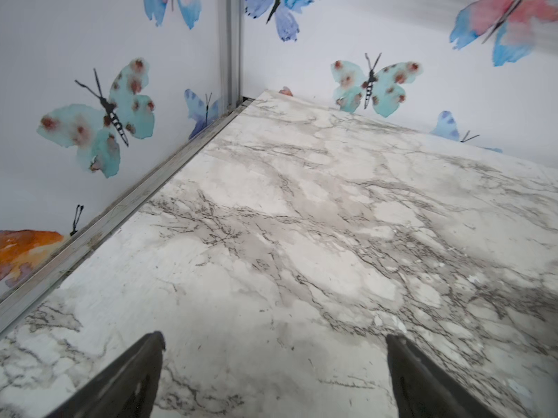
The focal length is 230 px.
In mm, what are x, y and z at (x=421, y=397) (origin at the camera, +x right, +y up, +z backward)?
(43, -54, -72)

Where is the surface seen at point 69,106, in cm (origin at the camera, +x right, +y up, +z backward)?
(-21.5, 9.8, -23.6)

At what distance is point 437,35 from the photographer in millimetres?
378

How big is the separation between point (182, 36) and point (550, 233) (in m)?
0.56

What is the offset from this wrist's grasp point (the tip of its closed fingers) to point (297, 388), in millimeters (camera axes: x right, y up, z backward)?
(15, -62, -64)

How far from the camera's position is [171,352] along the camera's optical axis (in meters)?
0.16

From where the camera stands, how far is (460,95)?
0.42 meters

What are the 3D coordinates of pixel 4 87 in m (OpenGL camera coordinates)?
(-0.229, 0.095, -0.191)

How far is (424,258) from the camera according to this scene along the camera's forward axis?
0.25 metres

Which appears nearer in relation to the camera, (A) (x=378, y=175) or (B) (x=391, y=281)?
(B) (x=391, y=281)

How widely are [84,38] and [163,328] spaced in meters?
0.28

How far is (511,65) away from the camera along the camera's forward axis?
377 millimetres

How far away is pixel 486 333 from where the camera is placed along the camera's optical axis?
203 mm

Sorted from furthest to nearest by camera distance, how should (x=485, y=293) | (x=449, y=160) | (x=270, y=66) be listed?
(x=270, y=66) > (x=449, y=160) > (x=485, y=293)

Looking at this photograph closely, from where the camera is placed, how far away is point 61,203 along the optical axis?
0.25m

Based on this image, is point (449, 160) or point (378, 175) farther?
point (449, 160)

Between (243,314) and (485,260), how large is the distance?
0.26m

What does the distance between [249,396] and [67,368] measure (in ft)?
0.39

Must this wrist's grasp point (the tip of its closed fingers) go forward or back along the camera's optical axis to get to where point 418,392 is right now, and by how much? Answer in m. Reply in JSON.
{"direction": "back", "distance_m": 0.021}

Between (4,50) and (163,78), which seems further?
(163,78)

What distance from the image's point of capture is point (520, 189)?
36.5cm

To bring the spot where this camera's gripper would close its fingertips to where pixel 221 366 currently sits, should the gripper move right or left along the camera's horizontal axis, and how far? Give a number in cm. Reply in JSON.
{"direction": "left", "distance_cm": 3.8}

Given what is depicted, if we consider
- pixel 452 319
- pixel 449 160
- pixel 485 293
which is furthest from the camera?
pixel 449 160

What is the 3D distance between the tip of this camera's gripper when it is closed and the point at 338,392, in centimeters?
10.2

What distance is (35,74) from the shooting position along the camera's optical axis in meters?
0.21

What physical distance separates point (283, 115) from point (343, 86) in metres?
0.13

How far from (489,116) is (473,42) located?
124mm
